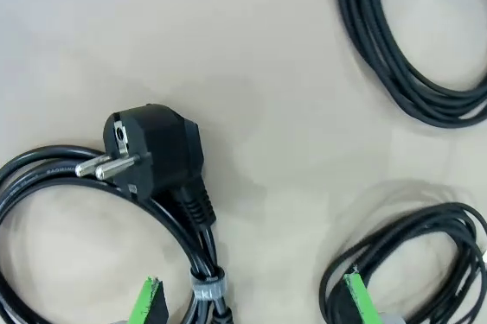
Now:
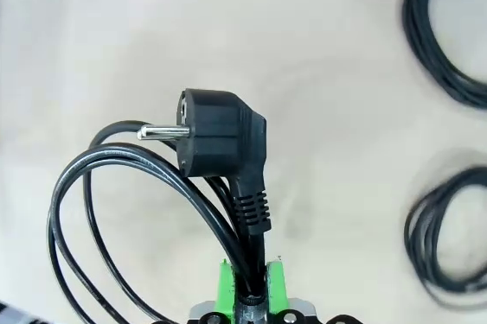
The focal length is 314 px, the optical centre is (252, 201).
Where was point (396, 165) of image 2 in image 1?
[312, 210]
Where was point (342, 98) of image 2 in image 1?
[230, 111]
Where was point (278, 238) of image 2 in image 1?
hidden
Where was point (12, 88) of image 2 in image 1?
out of view
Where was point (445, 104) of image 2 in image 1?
[391, 120]
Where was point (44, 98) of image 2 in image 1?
out of view
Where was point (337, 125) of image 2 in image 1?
[220, 156]
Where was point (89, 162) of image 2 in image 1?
moved
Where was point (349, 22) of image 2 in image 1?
out of view
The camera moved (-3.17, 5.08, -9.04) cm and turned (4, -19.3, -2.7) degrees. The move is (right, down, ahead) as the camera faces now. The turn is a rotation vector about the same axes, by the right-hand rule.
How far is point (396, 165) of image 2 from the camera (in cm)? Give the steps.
In image 1: (312, 210)
Lens distortion: too large to triangulate
Depth ≈ 24.7 cm
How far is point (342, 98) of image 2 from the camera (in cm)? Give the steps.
In image 1: (230, 111)
Lens distortion: too large to triangulate
Depth ≈ 23.6 cm
